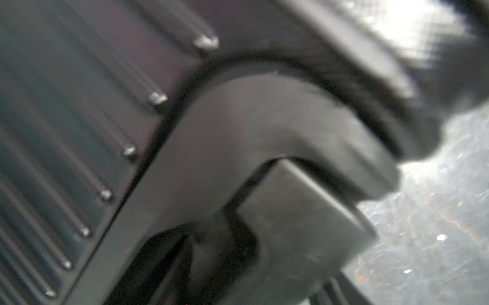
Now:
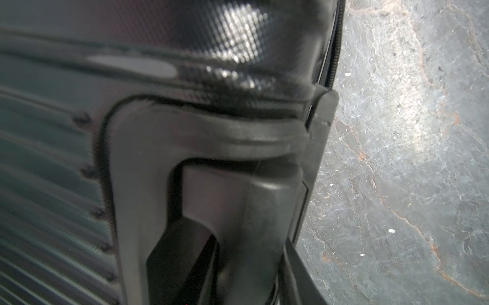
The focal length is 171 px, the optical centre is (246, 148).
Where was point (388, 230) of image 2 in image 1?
[436, 238]
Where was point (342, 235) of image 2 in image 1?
[381, 246]
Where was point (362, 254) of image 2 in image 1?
[407, 270]
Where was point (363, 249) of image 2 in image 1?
[407, 264]
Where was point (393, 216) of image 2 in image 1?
[441, 219]
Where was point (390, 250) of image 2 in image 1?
[441, 264]
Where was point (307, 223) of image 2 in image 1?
hidden
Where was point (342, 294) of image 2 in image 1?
out of view
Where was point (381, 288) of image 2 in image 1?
out of view
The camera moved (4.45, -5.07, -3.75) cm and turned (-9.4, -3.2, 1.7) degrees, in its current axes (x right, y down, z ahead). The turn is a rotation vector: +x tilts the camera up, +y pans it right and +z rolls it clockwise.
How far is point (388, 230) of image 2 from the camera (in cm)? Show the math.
Same point in image 1: (436, 238)
Lens distortion: small
With the camera's turn undone = (436, 238) rotated by (9.4, 3.2, -1.7) degrees = (447, 204)
Parallax in x = 447 - 388 = 59 px
Pixels from centre = 447 - 246 = 201 px
Depth = (focal length * move right - pixels from centre * move ahead) / parallax = (171 * 4.45 - 201 * (-3.75)) / 59 = (760.95 - (-753.75)) / 59 = 1514.7 / 59 = 25.7 cm
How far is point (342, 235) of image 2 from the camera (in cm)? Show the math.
Same point in image 1: (381, 246)
Lens distortion: small, but non-square pixels can throw off triangulation
Depth ≈ 27.4 cm
